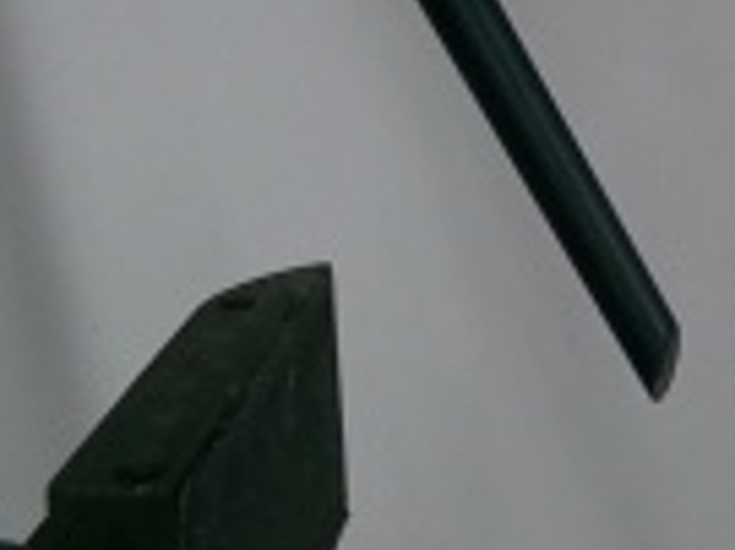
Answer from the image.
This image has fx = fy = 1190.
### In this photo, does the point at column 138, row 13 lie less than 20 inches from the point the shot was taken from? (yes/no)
yes

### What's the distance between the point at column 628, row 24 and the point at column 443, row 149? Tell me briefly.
Looks like 2.5 inches.

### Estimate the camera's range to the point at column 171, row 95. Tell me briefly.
I'd estimate 8.5 inches.

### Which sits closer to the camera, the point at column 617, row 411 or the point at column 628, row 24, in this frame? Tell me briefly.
the point at column 617, row 411

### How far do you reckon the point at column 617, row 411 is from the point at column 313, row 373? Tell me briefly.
It comes to 5.5 inches.

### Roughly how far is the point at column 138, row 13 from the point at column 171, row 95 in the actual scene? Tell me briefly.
Best guess: 0.7 inches.

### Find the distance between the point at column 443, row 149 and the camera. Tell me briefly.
About 9.1 inches.

